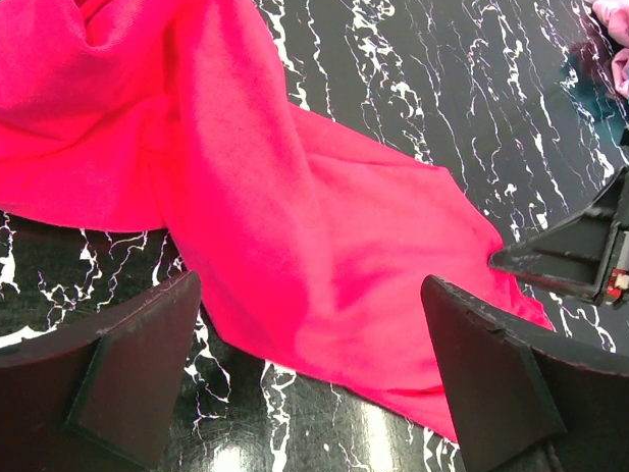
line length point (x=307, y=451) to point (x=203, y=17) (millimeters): 250
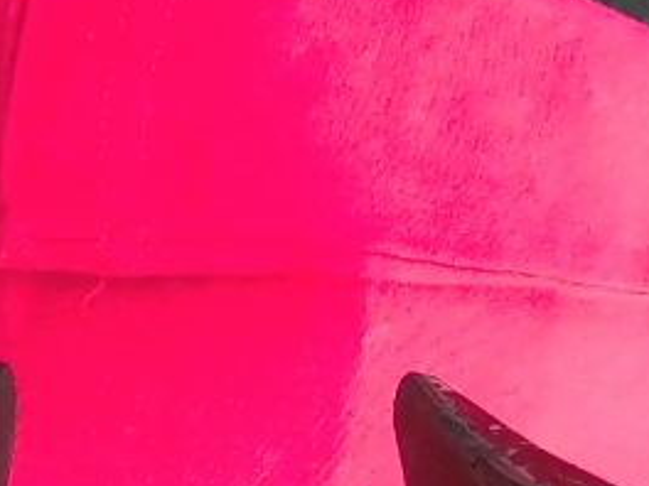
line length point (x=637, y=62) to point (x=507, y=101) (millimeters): 26
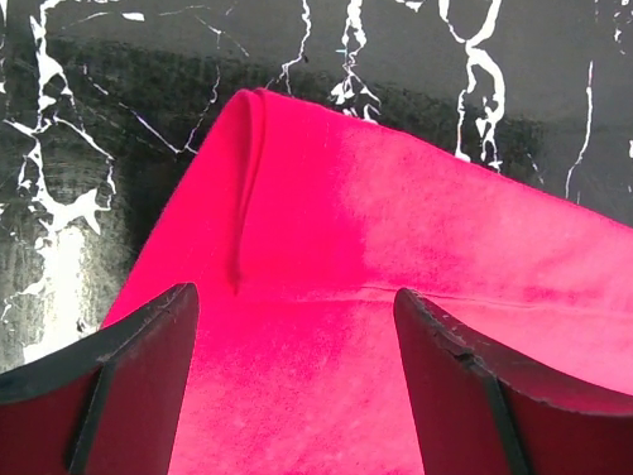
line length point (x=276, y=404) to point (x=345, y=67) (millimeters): 125
